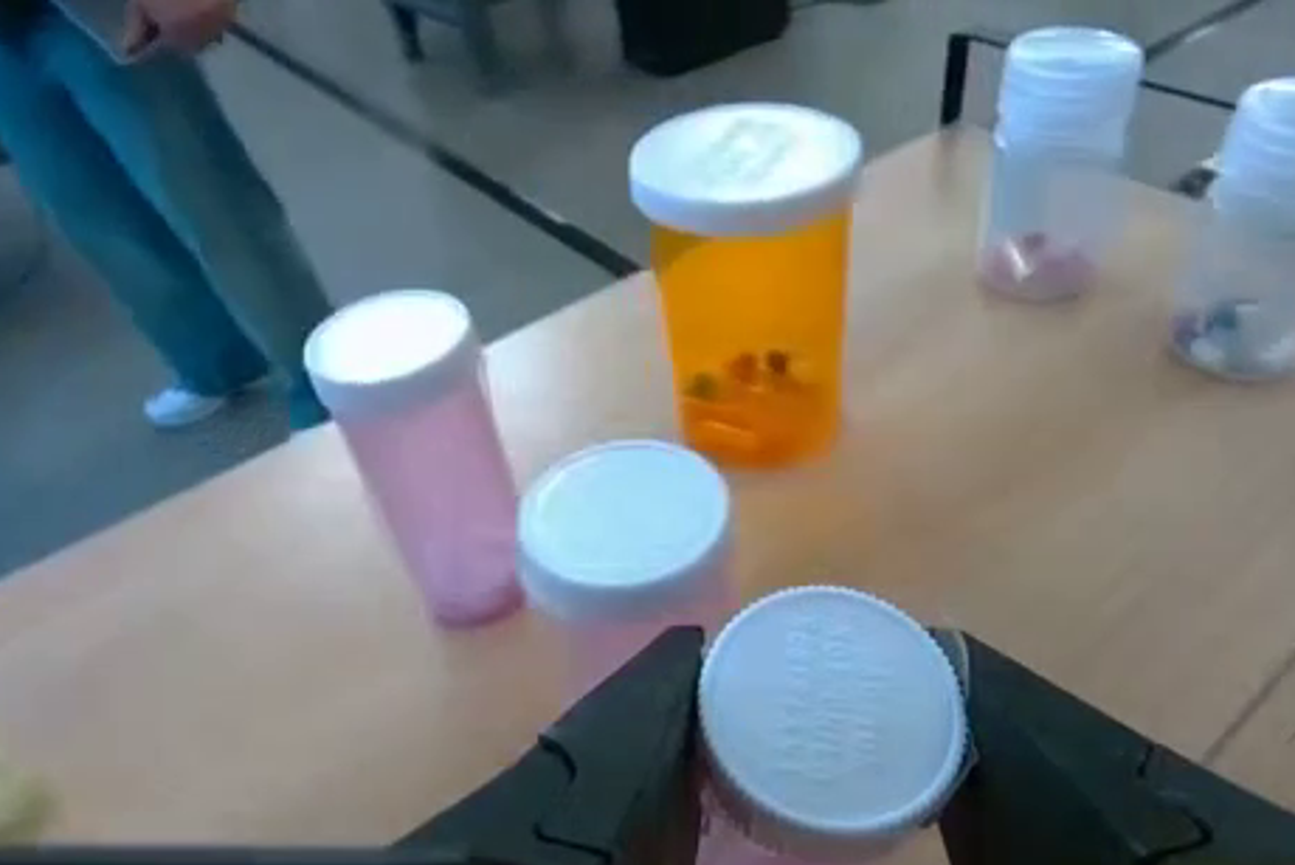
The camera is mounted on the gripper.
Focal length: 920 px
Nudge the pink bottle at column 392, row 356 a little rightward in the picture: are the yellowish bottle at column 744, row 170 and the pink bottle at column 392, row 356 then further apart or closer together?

closer together

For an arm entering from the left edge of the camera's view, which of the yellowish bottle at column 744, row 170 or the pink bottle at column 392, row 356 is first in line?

the pink bottle

